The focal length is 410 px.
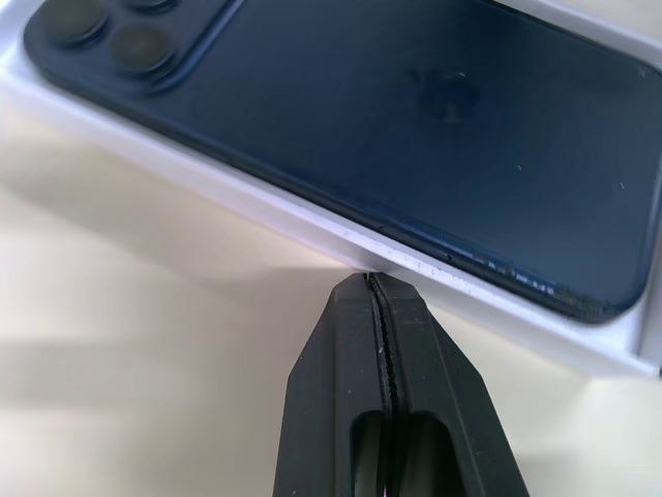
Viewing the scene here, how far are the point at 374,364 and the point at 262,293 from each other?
0.168 feet

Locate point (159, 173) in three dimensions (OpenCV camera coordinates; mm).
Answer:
(-44, -20, 104)

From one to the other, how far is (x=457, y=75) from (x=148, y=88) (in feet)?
0.252

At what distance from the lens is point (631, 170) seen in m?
0.101

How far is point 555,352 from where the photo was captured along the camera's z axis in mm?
96

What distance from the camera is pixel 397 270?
3.63 inches

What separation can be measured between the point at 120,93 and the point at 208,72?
0.068 ft

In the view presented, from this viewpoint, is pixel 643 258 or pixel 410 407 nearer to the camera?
pixel 410 407

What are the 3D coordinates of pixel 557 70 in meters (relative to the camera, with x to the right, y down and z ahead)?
(0.063, -0.050, 0.112)

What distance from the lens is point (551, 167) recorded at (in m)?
0.098

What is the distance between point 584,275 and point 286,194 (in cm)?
6.8

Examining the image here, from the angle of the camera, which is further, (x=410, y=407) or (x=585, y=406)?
(x=585, y=406)

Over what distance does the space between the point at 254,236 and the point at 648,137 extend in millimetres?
107

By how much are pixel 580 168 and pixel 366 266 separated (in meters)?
0.058

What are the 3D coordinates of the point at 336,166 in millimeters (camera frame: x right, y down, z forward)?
(1, -19, 92)

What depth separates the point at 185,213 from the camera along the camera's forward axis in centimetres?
10.6

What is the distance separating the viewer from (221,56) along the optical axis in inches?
3.87

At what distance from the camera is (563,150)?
0.101 meters

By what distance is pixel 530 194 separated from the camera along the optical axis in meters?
0.094

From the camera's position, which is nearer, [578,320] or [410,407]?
[410,407]

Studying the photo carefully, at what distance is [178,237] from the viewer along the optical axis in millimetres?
107
